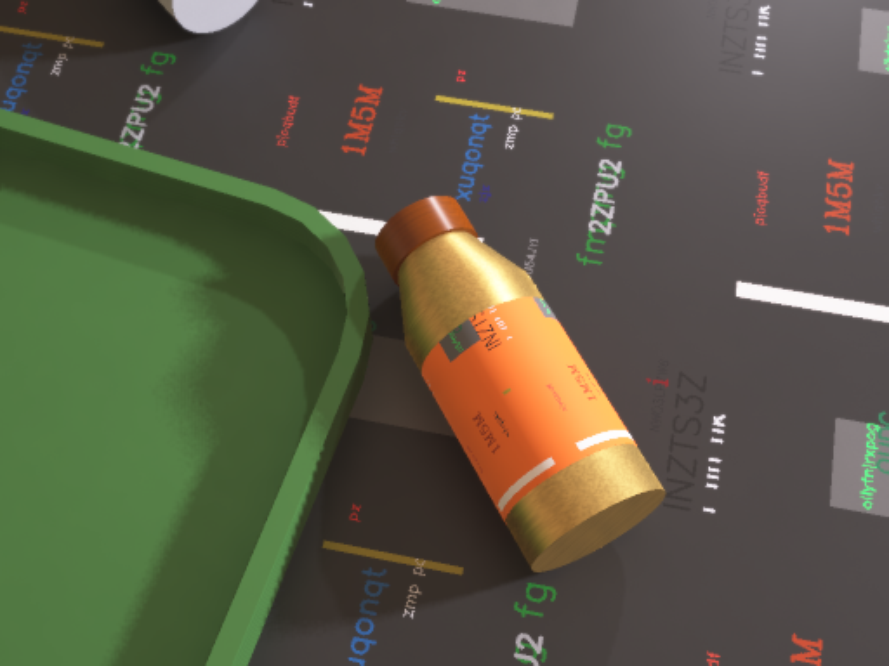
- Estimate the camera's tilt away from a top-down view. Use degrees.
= 26
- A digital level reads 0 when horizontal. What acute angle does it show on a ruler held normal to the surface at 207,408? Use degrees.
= 90
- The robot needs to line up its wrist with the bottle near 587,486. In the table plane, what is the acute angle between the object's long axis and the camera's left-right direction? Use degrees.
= 62
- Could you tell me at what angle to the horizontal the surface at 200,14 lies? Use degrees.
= 90
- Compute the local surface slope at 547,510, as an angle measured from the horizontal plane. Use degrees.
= 39
